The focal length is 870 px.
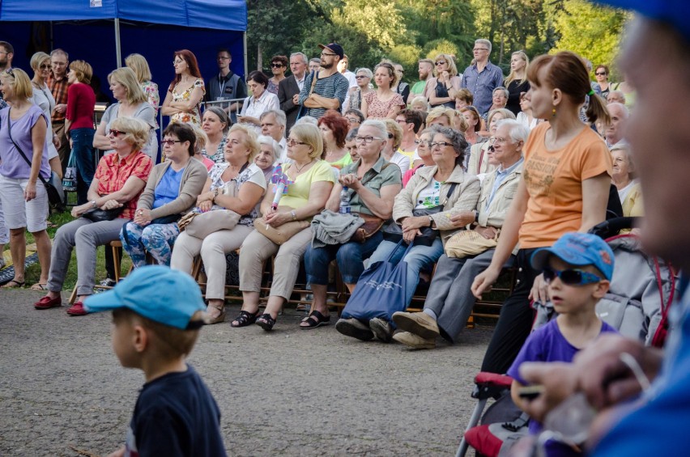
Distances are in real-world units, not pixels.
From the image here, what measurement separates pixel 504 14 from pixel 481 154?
42979 mm

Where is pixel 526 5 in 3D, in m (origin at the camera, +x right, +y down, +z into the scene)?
(10.28, -12.63, 49.44)

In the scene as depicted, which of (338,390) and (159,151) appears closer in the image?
(338,390)

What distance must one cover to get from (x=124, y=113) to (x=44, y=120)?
4.23 feet

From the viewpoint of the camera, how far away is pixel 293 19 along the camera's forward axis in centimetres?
4322

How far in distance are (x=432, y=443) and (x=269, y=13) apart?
38.3 metres

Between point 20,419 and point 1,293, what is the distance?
4694 mm

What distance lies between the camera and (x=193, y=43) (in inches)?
680

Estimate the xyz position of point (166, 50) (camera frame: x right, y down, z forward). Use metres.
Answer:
(-3.57, -3.56, 17.50)

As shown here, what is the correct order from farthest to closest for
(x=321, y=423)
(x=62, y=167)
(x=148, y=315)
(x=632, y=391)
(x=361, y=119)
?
(x=62, y=167), (x=361, y=119), (x=321, y=423), (x=148, y=315), (x=632, y=391)

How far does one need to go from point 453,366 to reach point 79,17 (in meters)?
9.67

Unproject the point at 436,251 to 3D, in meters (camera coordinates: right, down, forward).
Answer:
(0.78, 0.20, 7.53)

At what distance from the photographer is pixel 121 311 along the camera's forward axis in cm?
262

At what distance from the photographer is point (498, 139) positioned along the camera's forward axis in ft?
24.0

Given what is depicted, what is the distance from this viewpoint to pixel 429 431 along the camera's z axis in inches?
192

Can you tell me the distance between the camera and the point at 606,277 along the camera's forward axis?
352 centimetres

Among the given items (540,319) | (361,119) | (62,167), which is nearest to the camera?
(540,319)

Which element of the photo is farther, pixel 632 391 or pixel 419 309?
pixel 419 309

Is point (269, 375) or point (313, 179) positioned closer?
point (269, 375)

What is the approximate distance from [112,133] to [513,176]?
4.33m

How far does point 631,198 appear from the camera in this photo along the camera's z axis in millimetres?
6867

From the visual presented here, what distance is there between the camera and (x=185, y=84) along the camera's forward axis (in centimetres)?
1209

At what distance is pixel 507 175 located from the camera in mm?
7246
